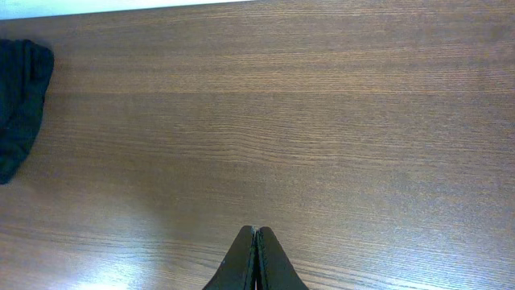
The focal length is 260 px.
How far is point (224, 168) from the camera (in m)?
0.40
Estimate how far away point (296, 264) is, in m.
0.36
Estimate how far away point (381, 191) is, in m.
0.35
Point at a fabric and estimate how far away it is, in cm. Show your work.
Position in the image: (26, 57)
Opposite edges: (26, 40), (26, 156)
Size in the image = 156 − 40 = 116 px
True size ≈ 20.7 cm
Depth = focal length × true size ÷ size in the image = 260 × 20.7 ÷ 116 = 46.4 cm
